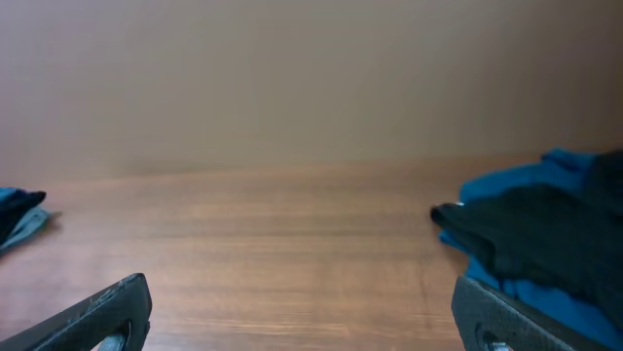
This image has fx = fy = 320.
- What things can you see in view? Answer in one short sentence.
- I can see a wooden surface, a plain wall, blue and black cloth on the right, a smaller dark and blue item on the left, and my gripper's two fingers.
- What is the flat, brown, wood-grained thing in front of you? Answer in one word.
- Table
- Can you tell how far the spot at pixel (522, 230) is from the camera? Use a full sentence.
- The camera is separated from the spot at pixel (522, 230) by 345 mm.
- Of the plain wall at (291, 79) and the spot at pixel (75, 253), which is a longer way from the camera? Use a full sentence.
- When the plain wall at (291, 79) and the spot at pixel (75, 253) are compared by camera distance, the farther is the plain wall at (291, 79).
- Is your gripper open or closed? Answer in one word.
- Open
